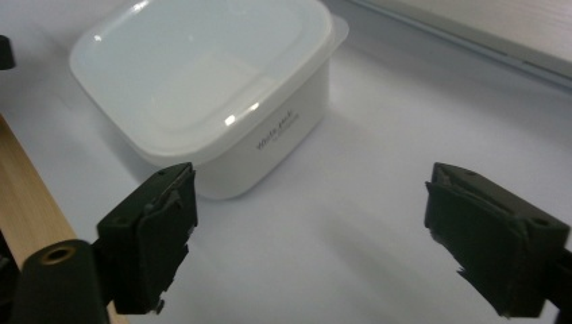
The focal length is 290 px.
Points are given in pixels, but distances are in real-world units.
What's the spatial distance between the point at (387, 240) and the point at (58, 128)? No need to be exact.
25 cm
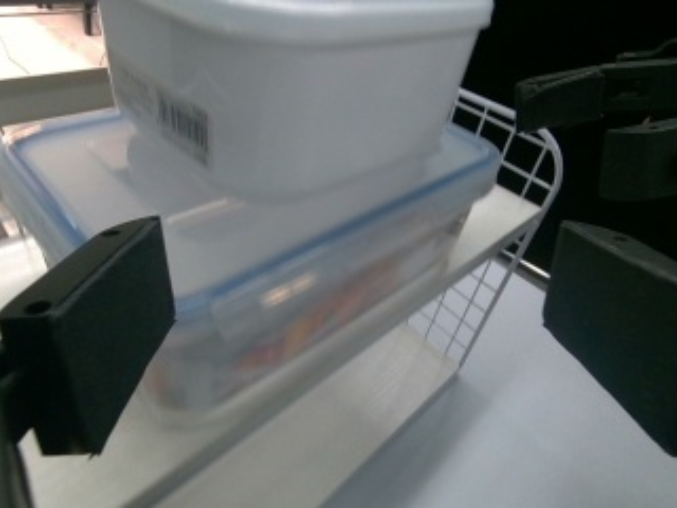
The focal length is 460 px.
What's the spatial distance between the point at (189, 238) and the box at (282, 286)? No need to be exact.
3 cm
